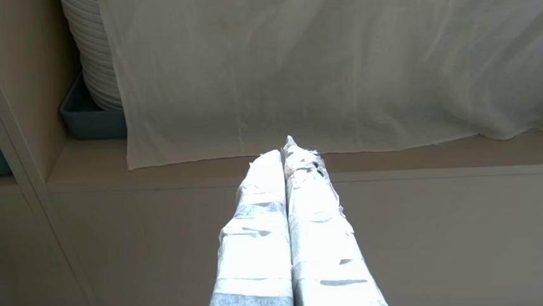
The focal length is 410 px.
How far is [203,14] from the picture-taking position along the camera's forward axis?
1.491ft

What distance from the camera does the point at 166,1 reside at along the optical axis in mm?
440

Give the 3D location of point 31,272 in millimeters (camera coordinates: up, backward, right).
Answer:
(-168, -545, -339)

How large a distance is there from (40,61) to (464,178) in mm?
529

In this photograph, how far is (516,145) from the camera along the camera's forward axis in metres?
0.539

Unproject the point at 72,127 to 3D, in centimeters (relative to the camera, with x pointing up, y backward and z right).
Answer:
(3.3, -51.3, -25.6)

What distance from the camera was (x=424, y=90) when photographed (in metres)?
0.517

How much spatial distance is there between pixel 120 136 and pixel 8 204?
6.16 inches

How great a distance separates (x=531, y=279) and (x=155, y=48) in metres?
0.671

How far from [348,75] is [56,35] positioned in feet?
1.203

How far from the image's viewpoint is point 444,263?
0.613 meters

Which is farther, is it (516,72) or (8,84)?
(516,72)

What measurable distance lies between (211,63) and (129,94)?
10.7 centimetres

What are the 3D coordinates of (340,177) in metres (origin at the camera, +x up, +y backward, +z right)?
(-0.030, -0.495, 0.082)

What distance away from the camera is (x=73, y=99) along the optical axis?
1.745 ft

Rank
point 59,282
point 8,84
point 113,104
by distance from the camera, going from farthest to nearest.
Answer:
point 59,282, point 113,104, point 8,84

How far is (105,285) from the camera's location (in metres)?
0.577

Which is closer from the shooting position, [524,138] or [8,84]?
[8,84]

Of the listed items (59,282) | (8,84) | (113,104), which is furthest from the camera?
(59,282)

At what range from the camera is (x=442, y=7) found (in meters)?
0.478

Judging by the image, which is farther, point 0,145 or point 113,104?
point 113,104

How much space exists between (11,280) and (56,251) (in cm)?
10.2

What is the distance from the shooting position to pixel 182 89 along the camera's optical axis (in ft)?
1.614
